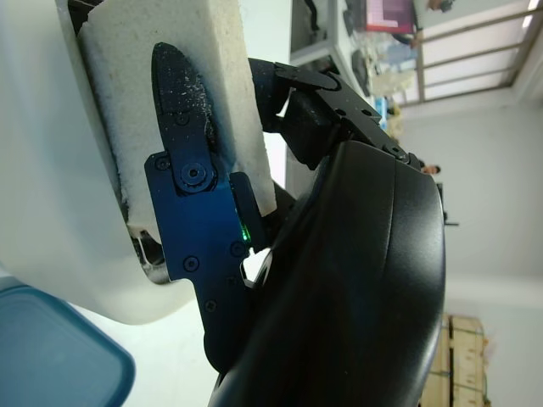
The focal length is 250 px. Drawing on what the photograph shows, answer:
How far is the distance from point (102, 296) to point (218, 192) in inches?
2.99

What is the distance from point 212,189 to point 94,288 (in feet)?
0.239

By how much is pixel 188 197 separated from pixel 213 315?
0.033 m

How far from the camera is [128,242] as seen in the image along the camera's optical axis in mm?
110

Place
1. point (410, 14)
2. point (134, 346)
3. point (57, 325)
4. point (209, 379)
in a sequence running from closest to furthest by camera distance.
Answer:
1. point (57, 325)
2. point (134, 346)
3. point (209, 379)
4. point (410, 14)

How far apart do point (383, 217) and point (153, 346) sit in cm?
32.9

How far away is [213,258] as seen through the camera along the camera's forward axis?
7.0 centimetres

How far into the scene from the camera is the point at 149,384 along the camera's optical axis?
0.948ft

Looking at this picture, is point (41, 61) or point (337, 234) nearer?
point (337, 234)

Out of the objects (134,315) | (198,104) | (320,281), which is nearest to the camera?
(320,281)

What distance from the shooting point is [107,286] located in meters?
0.106

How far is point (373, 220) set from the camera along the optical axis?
0.199 ft

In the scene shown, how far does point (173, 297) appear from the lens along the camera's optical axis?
13.4cm

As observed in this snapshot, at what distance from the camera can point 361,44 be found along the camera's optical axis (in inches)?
46.59

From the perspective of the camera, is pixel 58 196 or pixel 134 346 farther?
pixel 134 346

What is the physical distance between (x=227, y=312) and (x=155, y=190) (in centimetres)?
3.9

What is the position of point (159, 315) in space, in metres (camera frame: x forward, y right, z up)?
(0.128, -0.052, -0.059)

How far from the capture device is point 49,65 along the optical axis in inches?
3.29

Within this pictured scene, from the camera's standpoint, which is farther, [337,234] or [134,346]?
[134,346]

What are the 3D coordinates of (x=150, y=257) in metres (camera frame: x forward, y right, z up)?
(0.124, -0.054, -0.028)

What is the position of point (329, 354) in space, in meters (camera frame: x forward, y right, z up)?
(0.049, 0.013, -0.030)

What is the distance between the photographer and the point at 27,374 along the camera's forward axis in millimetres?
195

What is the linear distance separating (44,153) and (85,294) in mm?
59
